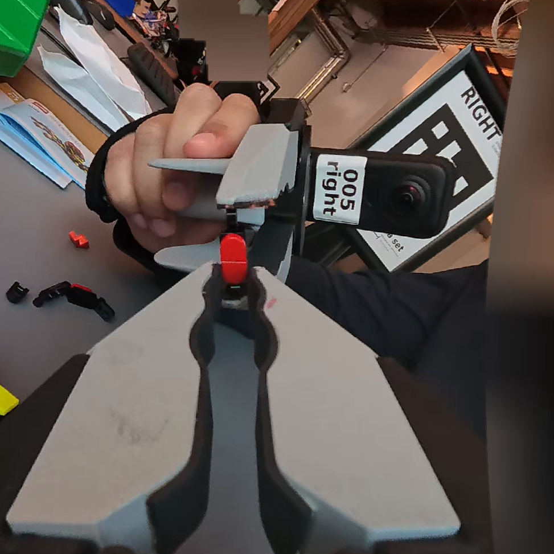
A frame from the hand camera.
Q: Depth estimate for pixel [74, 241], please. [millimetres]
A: 308 millimetres or so.
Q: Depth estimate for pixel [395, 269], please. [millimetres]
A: 836 millimetres or so.
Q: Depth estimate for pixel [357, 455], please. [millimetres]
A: 74 millimetres or so.
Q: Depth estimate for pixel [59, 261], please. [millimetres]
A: 282 millimetres or so.
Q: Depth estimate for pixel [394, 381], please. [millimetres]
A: 89 millimetres or so.
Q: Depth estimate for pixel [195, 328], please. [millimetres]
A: 101 millimetres or so.
